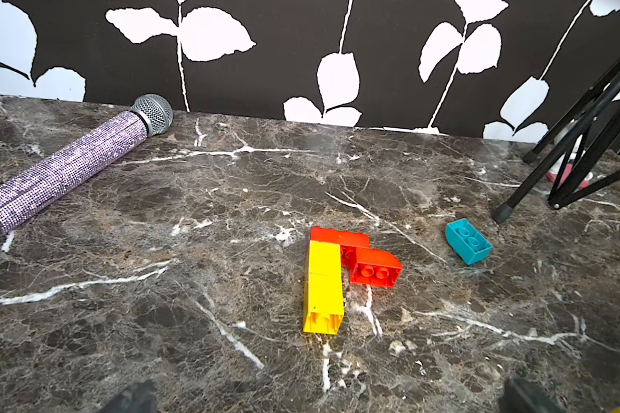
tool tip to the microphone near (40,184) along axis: 251 mm
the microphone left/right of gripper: Left
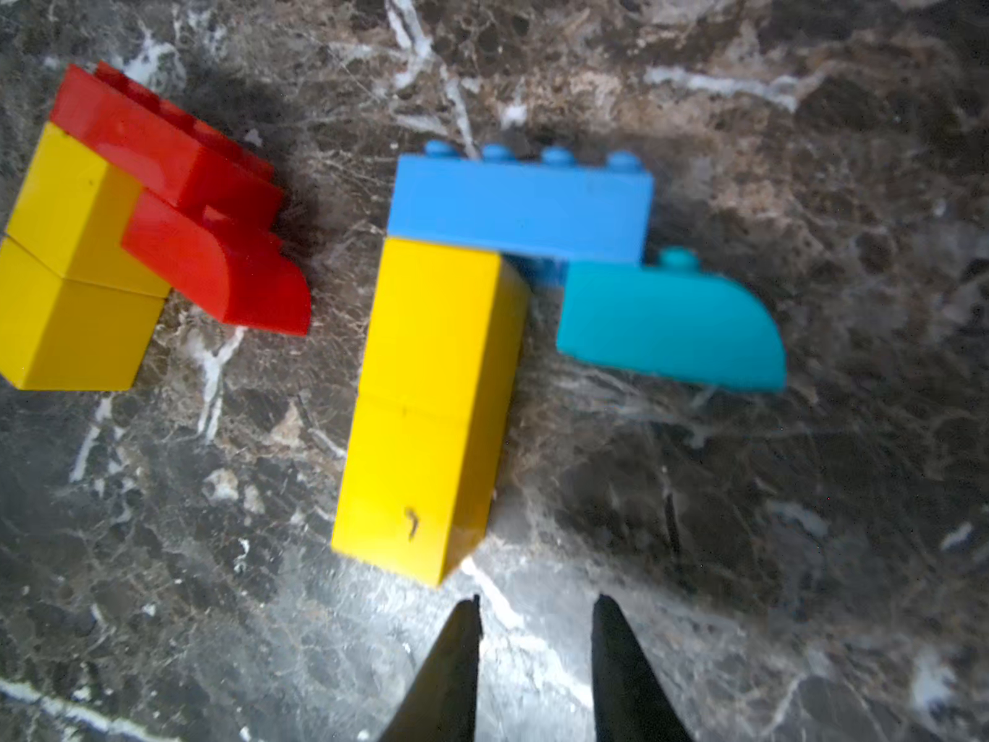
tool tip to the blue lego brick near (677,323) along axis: 23 mm
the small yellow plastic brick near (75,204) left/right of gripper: Left
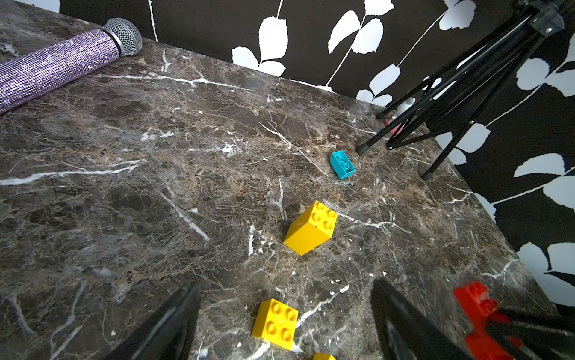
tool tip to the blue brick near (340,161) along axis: 301 mm
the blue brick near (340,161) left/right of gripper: Right
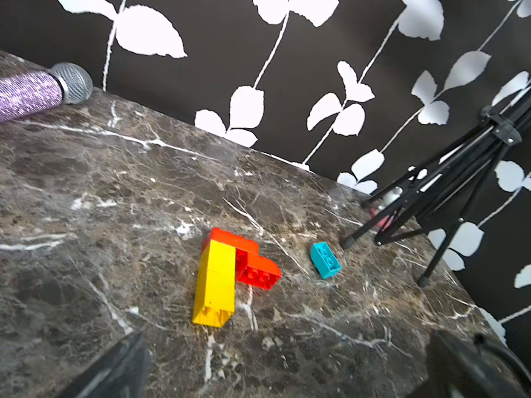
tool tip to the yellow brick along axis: 138 mm
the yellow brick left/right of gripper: Left
